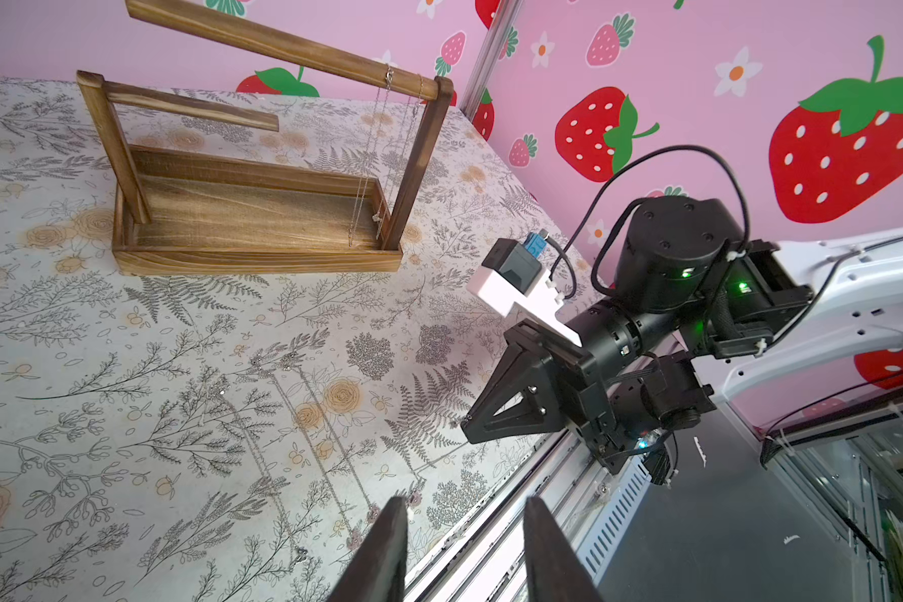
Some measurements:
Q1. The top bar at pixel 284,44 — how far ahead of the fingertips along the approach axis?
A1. ~10.3 in

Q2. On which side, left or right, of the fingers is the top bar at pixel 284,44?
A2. left

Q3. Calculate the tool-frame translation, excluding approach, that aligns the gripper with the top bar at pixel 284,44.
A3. 5.8 in to the left; 5.7 in up

